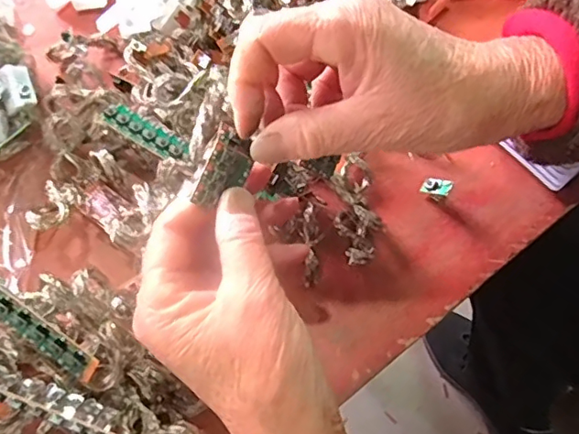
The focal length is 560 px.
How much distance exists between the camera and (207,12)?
39.0cm

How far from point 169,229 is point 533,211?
232 mm

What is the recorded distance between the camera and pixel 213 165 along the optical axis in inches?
9.84

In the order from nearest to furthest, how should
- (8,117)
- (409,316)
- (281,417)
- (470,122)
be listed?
1. (281,417)
2. (470,122)
3. (409,316)
4. (8,117)

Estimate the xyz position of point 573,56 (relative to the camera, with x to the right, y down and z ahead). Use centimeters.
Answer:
(12.4, -7.0, 23.9)

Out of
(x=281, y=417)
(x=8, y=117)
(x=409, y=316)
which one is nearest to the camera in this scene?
(x=281, y=417)

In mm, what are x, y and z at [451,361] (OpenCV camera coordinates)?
(237, 211, 808)

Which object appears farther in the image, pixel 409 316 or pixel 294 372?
pixel 409 316

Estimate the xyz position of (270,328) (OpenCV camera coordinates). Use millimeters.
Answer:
(-7, 44, 221)

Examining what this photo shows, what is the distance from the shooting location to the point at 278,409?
0.214 metres

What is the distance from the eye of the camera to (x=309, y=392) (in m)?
0.221

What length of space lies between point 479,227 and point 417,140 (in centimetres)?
12.9

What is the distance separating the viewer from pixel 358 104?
0.782 feet

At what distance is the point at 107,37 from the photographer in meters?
0.393

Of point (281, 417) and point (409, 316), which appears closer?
point (281, 417)

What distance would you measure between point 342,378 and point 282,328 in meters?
0.099

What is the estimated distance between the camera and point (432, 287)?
0.327 m

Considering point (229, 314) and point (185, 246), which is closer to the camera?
point (229, 314)

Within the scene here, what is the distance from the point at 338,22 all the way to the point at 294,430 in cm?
16.3

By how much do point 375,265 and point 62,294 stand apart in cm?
17.2

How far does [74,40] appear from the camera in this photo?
383 mm

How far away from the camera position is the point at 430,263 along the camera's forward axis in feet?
1.097

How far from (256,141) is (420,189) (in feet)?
0.482
